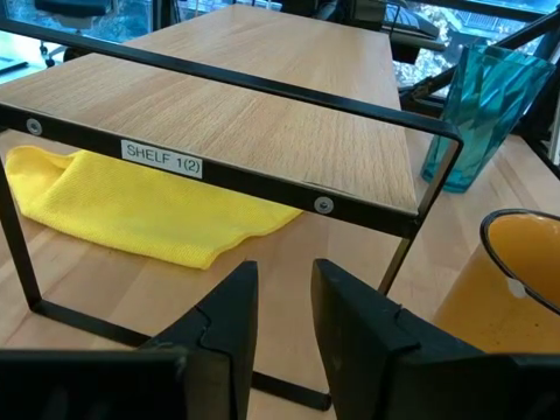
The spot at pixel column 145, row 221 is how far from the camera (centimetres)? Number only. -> 30.5
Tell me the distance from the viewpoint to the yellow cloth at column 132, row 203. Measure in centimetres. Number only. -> 31.3
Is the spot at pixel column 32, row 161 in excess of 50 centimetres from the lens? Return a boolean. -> False
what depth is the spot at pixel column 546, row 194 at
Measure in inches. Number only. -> 20.4
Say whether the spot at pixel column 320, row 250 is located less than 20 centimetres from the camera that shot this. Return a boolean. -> False
